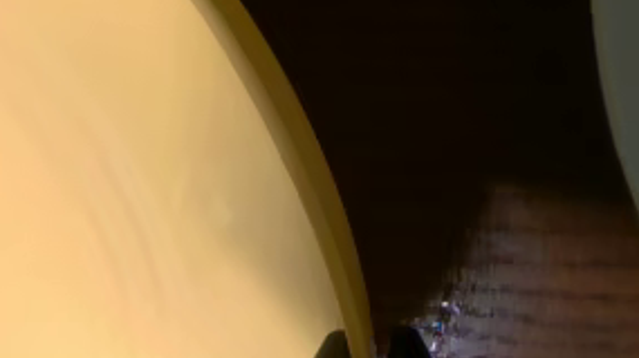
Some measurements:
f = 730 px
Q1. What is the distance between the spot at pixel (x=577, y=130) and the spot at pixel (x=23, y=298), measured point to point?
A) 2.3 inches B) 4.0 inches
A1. B) 4.0 inches

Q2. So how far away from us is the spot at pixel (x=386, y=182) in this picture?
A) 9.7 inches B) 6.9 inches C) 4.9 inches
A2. C) 4.9 inches

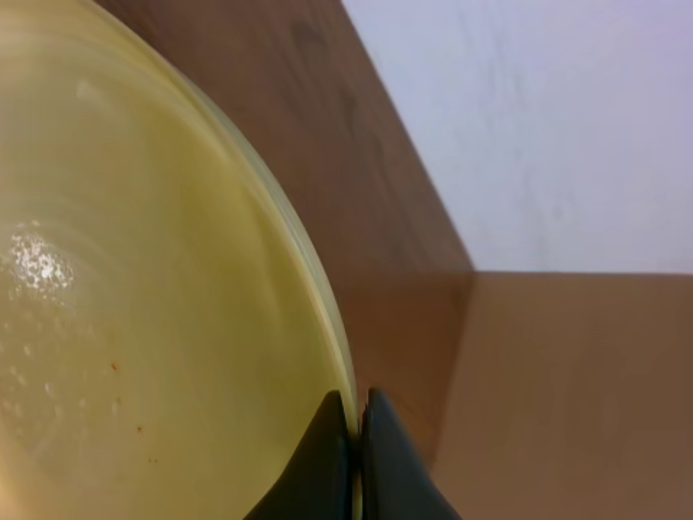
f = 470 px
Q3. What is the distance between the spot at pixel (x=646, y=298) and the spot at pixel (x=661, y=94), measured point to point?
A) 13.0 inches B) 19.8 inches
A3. A) 13.0 inches

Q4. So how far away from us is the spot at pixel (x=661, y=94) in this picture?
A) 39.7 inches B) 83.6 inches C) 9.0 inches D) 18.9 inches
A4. D) 18.9 inches

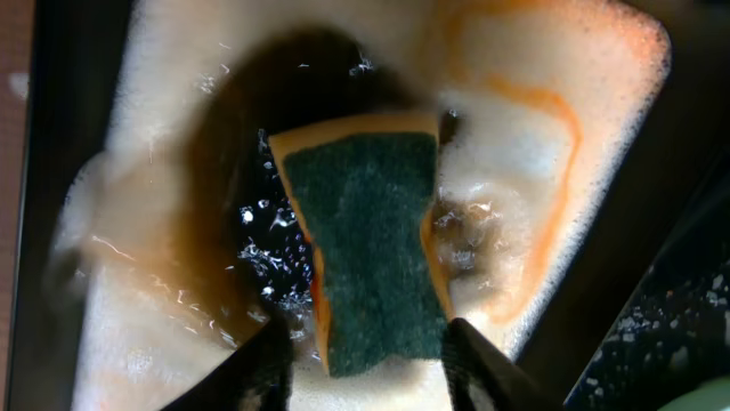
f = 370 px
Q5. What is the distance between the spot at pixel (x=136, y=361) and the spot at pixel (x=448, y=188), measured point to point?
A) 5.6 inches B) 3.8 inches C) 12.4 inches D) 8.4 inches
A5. A) 5.6 inches

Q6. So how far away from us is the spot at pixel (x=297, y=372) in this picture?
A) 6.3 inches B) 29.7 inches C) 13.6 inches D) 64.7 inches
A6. A) 6.3 inches

